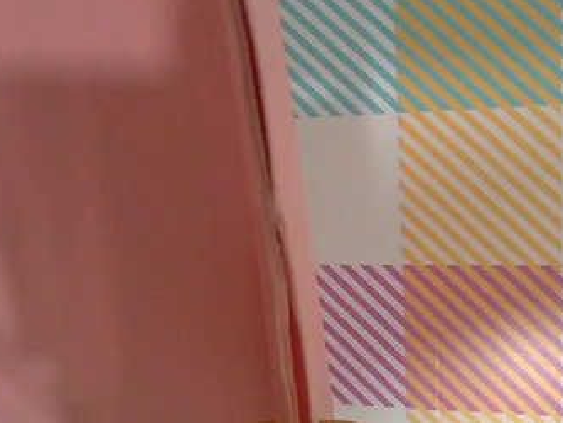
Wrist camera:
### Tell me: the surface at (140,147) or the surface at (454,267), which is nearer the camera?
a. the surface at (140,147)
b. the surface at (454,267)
a. the surface at (140,147)

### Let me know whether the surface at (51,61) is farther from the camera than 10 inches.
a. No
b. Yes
a. No

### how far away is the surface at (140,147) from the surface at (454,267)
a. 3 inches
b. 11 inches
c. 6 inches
b. 11 inches

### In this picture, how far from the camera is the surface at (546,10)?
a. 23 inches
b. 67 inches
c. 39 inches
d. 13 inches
d. 13 inches

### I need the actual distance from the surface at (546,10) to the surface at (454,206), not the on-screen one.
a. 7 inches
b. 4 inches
b. 4 inches

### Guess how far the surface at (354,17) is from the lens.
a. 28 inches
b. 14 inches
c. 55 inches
b. 14 inches

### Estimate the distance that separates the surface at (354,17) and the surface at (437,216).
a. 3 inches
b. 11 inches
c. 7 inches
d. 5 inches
d. 5 inches

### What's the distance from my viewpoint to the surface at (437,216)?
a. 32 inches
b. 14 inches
b. 14 inches

